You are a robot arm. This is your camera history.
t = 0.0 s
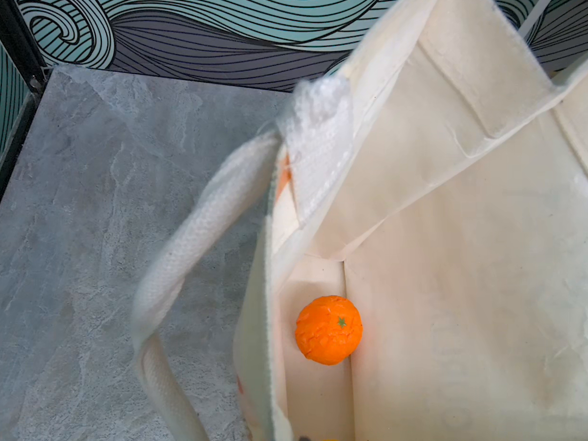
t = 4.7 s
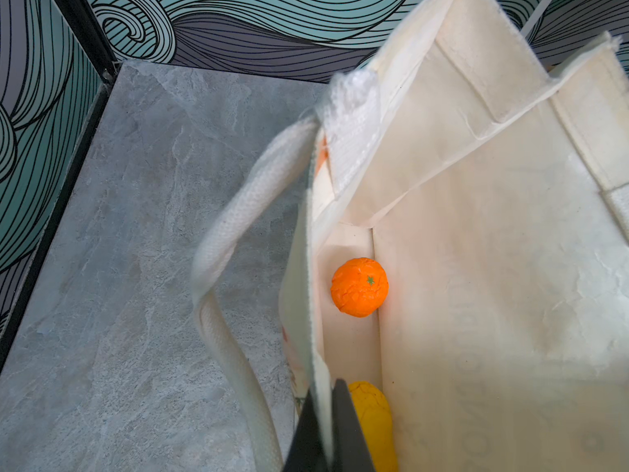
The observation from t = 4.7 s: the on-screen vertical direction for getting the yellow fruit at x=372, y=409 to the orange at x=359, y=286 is up
